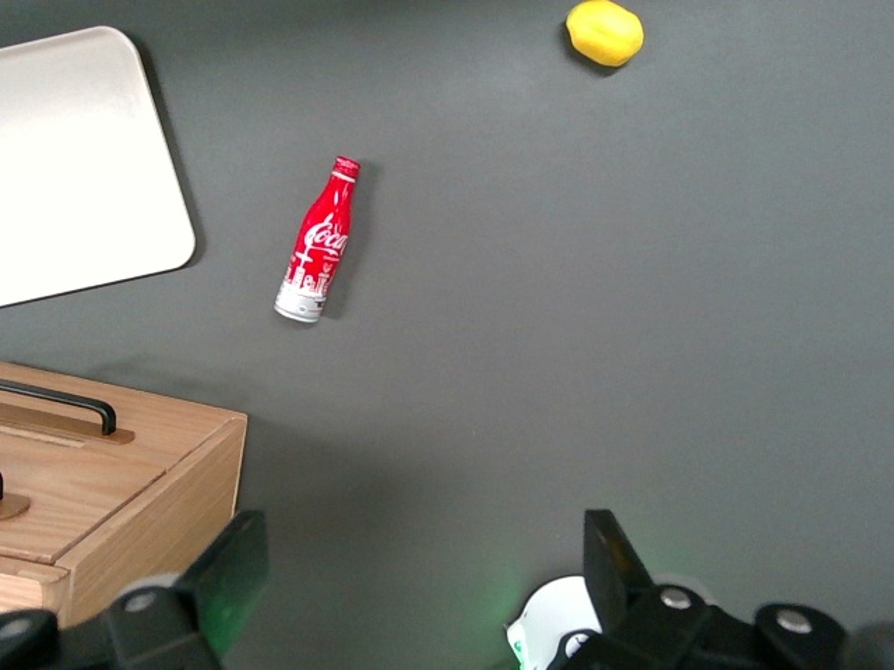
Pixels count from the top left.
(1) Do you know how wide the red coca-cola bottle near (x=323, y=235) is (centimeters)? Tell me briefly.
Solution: That'd be about 5.1 cm.
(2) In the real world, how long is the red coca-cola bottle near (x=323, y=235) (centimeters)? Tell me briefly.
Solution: Approximately 18.7 cm.
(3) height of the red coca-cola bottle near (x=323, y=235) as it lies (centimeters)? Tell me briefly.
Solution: It stands 5.3 cm high.
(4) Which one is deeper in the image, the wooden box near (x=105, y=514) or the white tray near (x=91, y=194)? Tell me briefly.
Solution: The white tray is further.
